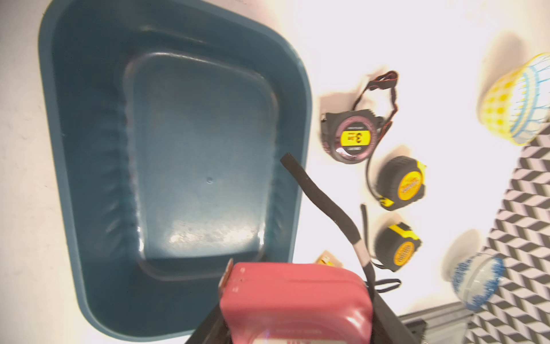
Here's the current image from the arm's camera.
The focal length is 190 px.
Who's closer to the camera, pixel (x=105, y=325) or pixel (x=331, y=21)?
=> Pixel (x=105, y=325)
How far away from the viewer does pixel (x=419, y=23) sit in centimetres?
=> 26.9 centimetres
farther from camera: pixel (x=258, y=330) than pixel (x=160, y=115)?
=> Nope
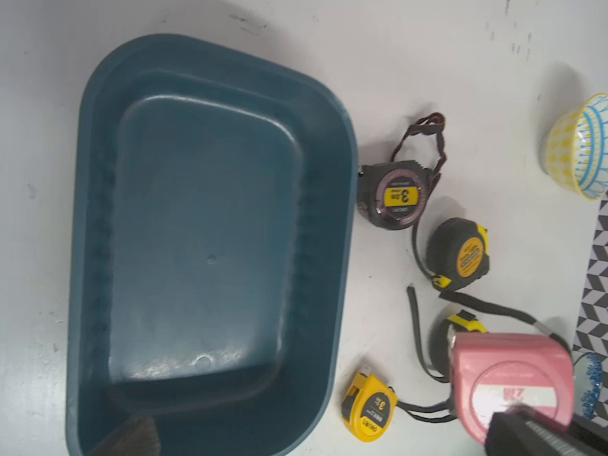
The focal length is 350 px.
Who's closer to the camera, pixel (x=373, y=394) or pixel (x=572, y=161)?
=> Pixel (x=373, y=394)
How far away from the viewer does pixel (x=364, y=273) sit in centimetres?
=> 37.0 centimetres
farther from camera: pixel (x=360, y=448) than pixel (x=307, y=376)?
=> Yep
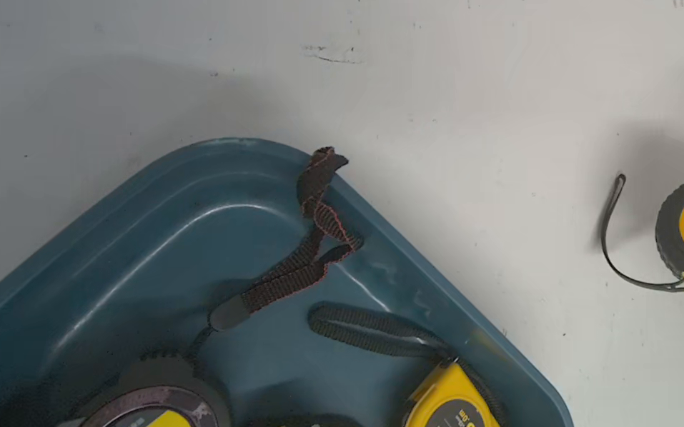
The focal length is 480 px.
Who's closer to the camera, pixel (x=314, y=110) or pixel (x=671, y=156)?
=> Pixel (x=314, y=110)
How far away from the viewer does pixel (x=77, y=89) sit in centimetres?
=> 27.1 centimetres
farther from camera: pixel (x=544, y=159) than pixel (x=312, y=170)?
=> Yep
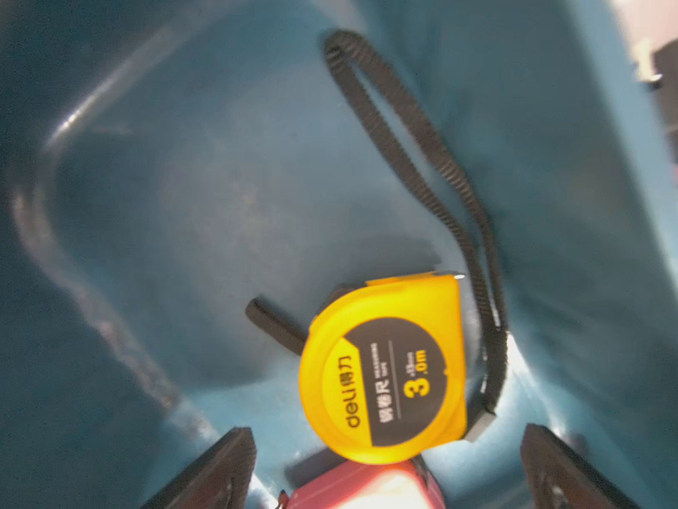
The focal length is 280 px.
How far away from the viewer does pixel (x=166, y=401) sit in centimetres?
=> 12.2 centimetres
